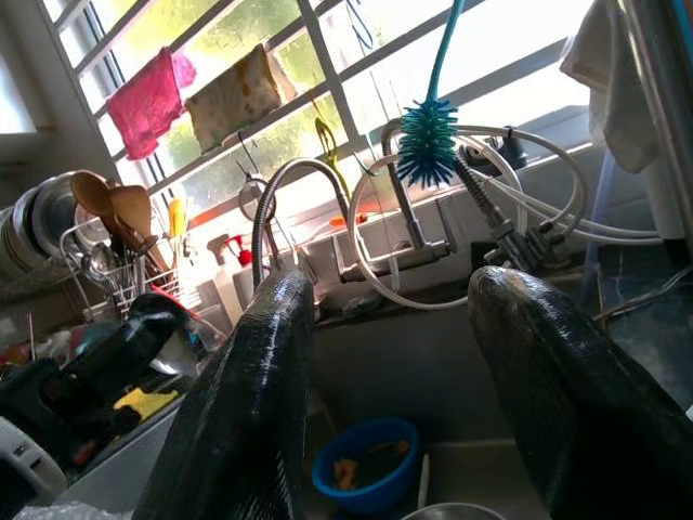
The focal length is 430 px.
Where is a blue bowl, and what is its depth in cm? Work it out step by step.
Position in the image: (381, 495)
Edges: (335, 500), (412, 424)
Size in the image = sqrt((412 - 335)^2 + (500 - 424)^2) = 108 px
True size ≈ 15.4 cm
Distance from the camera = focal length * true size / size in the image = 430 * 15.4 / 108 = 61.3 cm
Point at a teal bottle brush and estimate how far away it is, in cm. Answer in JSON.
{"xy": [427, 145], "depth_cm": 42.9}
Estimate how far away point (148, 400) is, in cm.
65.1
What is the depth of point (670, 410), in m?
0.057
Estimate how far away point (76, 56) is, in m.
0.957
